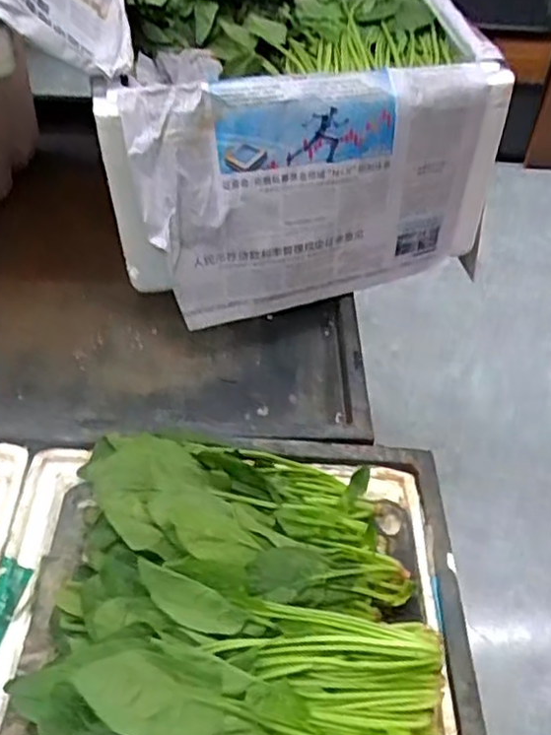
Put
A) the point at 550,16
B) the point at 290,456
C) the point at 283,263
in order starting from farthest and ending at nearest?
the point at 550,16, the point at 283,263, the point at 290,456

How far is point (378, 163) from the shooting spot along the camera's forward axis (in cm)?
74.3

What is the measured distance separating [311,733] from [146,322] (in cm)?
54.3

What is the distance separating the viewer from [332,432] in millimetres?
717

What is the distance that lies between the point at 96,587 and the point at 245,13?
72.7 centimetres

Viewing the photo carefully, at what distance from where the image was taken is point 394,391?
5.221 ft

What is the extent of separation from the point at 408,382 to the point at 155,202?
100.9 cm

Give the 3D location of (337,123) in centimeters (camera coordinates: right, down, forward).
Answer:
(6.3, -24.9, 71.2)

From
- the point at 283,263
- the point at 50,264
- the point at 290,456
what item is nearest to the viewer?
the point at 290,456

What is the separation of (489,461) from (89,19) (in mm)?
1154

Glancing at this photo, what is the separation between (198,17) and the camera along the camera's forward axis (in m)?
0.907

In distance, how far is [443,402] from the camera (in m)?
1.609

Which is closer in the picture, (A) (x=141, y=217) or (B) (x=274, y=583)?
(B) (x=274, y=583)

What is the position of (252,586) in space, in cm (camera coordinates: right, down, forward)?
(-1.7, 16.6, 53.8)

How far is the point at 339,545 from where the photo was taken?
59.4 cm

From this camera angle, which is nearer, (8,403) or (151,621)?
(151,621)

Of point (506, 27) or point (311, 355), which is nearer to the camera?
point (311, 355)

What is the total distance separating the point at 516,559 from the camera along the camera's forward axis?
137.1 centimetres

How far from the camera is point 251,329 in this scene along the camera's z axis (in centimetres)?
88.2

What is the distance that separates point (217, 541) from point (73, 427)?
0.715 ft

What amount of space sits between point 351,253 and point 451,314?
3.679ft

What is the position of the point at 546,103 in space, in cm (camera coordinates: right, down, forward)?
(79.6, -77.4, 202.8)

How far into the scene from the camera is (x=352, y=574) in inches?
22.64
